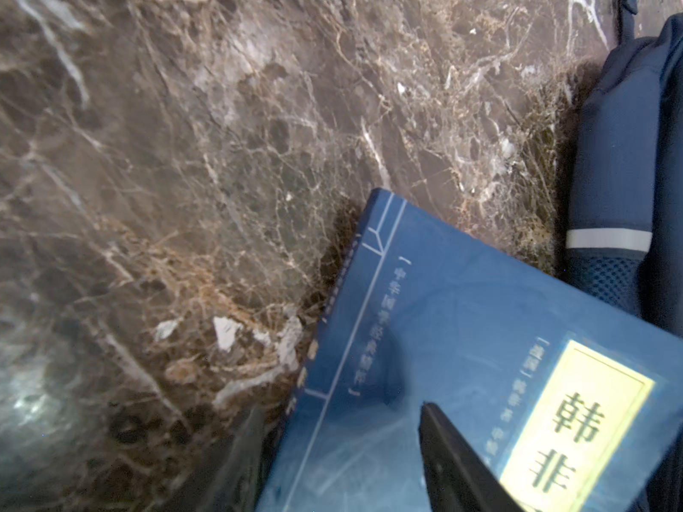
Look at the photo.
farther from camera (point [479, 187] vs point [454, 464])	point [479, 187]
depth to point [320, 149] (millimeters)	108
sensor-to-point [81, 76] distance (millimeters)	76
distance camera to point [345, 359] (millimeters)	99
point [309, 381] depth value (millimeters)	97
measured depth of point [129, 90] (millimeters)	80
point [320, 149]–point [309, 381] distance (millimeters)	78
